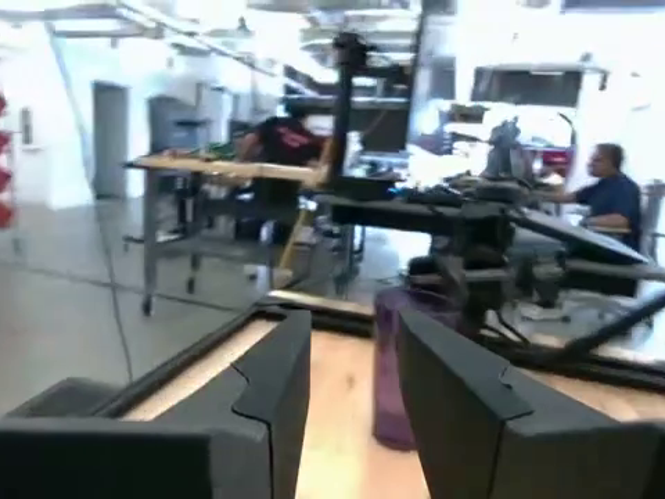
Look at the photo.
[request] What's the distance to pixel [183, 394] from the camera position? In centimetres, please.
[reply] 54.4 centimetres
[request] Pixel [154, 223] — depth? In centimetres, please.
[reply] 298.0 centimetres
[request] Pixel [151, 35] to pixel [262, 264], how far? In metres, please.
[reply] 3.645 metres
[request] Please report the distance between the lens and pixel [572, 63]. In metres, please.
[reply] 4.392 metres
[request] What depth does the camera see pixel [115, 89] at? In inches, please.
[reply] 202.0 inches
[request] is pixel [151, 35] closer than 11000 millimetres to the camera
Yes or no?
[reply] yes
